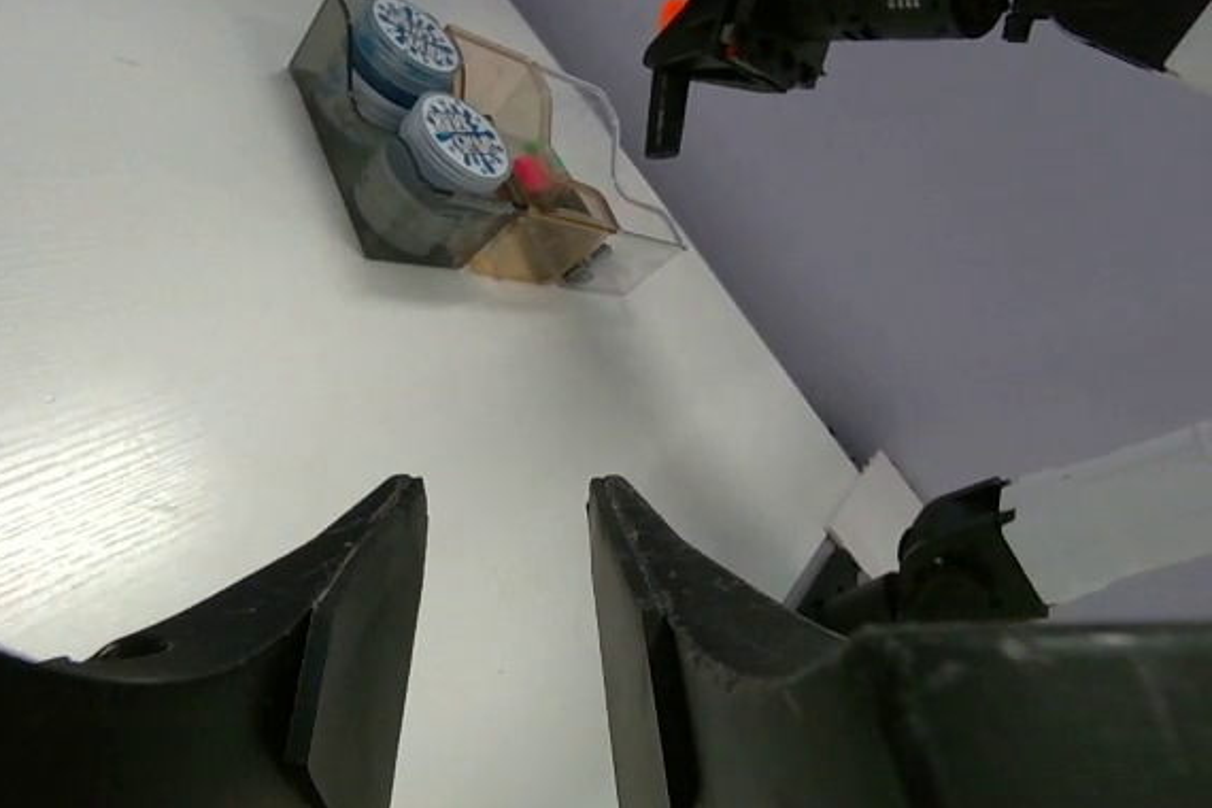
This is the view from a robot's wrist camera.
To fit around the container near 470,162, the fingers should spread 2.8 inches.
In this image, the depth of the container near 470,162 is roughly 17.6 inches.
